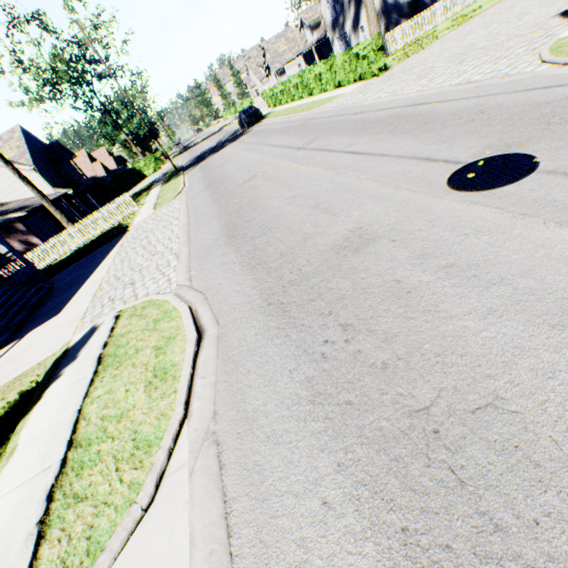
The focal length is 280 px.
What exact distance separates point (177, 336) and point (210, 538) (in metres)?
2.93

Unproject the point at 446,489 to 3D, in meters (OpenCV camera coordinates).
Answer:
(1.08, 1.36, 1.88)

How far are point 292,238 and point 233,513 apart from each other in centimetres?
444

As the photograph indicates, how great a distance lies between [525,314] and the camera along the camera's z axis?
2.50 metres

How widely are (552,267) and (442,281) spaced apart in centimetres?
93

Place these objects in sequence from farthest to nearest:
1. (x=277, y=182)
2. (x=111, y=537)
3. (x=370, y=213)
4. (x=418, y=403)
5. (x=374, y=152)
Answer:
(x=277, y=182) > (x=374, y=152) > (x=370, y=213) > (x=111, y=537) > (x=418, y=403)

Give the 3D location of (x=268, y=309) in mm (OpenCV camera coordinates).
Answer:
(-235, 382, 4293)

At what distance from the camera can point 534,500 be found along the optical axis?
1.67 m

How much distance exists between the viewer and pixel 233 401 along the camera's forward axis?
10.7ft

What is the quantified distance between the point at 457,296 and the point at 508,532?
6.30ft

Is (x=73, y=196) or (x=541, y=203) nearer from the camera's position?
(x=541, y=203)

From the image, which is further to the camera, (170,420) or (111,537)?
(170,420)

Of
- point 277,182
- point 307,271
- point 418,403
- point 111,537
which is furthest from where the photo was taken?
point 277,182

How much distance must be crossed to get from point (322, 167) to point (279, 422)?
24.1 feet

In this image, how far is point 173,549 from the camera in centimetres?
236

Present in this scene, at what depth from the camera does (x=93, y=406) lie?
4309 mm

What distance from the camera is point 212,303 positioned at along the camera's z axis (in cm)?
523

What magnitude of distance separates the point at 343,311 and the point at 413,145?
197 inches

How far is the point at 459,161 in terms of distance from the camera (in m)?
5.00

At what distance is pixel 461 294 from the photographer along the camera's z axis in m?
2.96

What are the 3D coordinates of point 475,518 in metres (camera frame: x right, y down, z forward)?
(1.16, 1.43, 1.73)

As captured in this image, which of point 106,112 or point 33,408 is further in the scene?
point 106,112

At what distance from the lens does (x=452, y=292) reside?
3021 mm
